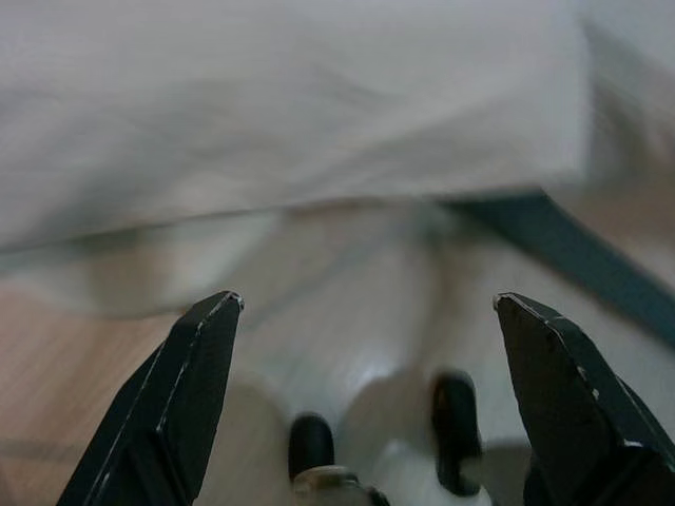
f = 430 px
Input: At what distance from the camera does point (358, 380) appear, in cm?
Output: ~67.7 cm.
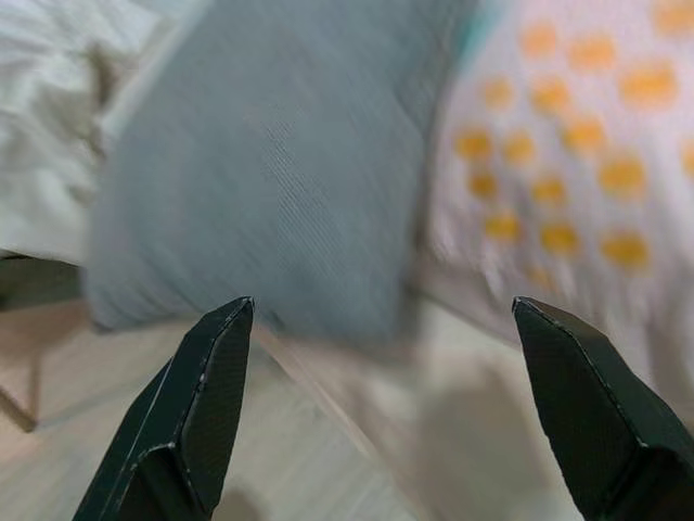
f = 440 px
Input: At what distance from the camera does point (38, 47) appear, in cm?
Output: ~47.0 cm.
